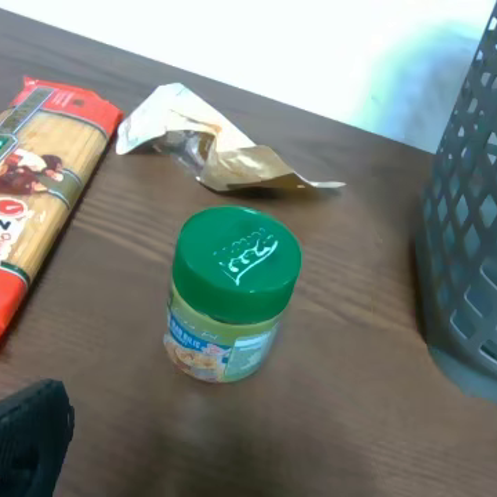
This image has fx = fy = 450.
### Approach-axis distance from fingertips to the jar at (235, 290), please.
about 10.9 cm

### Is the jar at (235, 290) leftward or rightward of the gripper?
left

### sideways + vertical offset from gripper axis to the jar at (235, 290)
left 2.3 cm, then down 3.7 cm

